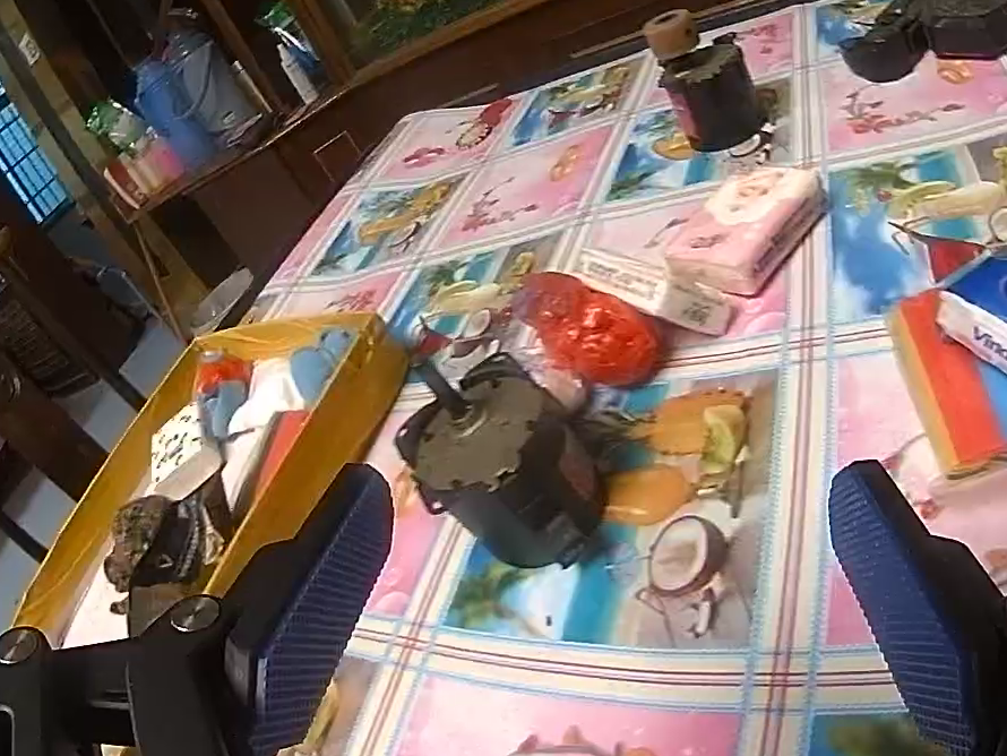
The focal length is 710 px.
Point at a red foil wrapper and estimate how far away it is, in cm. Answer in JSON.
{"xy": [601, 338], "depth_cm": 31.5}
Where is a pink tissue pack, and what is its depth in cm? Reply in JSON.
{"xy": [748, 225], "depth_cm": 34.4}
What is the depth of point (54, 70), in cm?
165.2
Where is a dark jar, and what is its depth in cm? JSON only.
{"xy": [714, 89], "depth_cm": 44.6}
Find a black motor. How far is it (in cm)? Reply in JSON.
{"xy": [510, 474], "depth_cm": 24.5}
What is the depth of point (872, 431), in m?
0.25
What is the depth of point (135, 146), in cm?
176.6
